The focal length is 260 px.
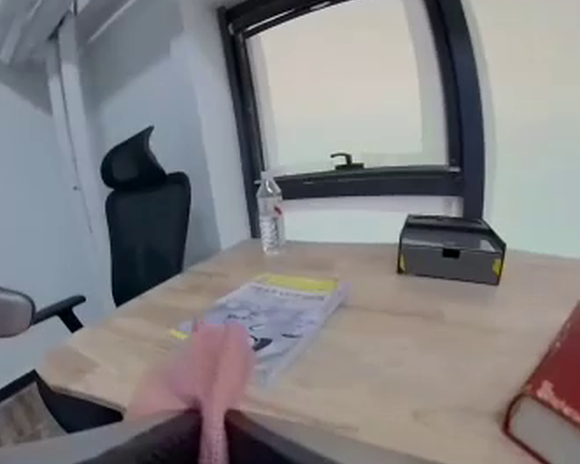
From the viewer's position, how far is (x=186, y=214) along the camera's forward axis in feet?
2.423

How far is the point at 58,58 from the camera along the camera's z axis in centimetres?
94.1

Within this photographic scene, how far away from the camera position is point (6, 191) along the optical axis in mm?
987

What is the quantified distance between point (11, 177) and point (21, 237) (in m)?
0.378

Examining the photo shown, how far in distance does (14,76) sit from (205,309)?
1963 millimetres

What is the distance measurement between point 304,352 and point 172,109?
1.103 meters

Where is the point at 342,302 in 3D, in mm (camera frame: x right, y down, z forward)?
(91, 115, 445)

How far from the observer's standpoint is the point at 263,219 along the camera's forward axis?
2.393ft

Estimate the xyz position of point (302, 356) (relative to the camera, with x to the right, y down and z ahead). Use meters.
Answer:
(0.021, 0.152, 0.310)

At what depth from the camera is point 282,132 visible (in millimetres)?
1245

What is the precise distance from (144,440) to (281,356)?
0.803ft

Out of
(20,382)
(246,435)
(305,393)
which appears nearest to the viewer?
(246,435)

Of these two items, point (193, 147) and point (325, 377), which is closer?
point (325, 377)

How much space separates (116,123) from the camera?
3.824ft

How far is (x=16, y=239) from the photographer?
1030 mm

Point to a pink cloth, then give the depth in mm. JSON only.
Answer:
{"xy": [211, 394], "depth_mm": 92}

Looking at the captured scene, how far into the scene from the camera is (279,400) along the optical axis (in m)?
0.241

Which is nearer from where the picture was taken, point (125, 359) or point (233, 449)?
point (233, 449)
